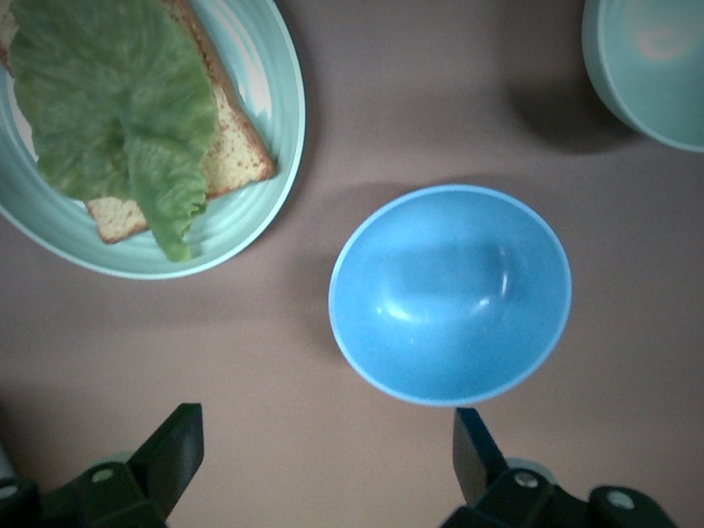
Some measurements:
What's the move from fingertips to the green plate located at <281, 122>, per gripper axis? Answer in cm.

3.4 cm left / 14.0 cm up / 9.8 cm forward.

